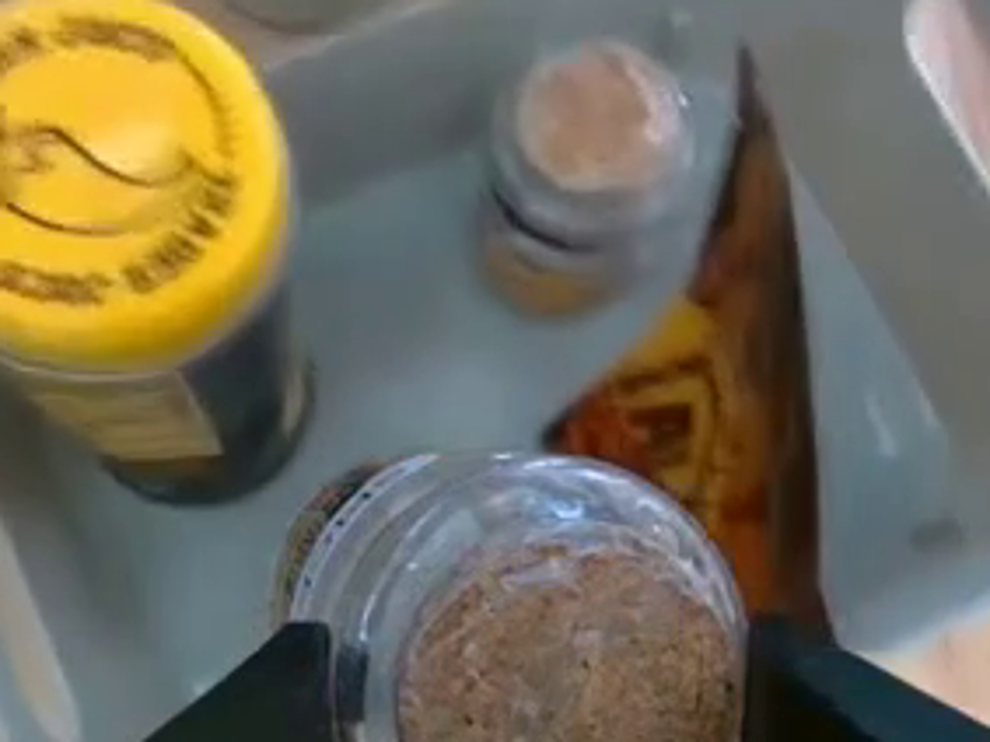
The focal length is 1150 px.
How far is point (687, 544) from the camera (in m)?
0.104
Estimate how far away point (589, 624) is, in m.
0.100
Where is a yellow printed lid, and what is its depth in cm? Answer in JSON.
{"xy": [85, 166], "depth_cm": 13.8}
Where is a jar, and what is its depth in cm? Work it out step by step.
Position in the image: (589, 148)
Opposite edges: (491, 169), (683, 185)
Apparent span = √((683 - 491)² + (185 - 169)²) = 193 px
Actual span ≈ 3.4 cm
Distance from the camera = focal length × actual span / apparent span = 1150 × 3.4 / 193 = 20.3 cm
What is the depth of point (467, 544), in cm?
10.2
